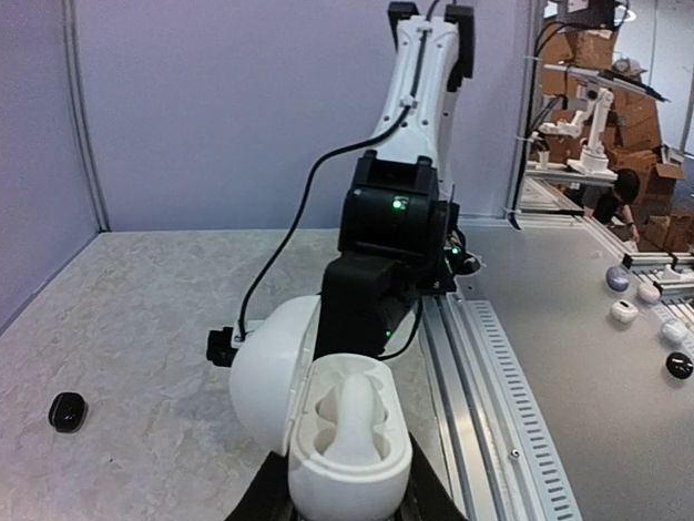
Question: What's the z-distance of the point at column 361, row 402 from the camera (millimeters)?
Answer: 73

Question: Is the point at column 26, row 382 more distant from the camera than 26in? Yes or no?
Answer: no

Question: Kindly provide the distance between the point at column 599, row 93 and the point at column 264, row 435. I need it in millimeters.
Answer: 1009

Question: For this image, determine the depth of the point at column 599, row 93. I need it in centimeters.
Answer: 71.8

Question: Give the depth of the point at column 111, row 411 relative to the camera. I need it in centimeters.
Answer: 37.2

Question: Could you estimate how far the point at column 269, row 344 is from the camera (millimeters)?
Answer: 78

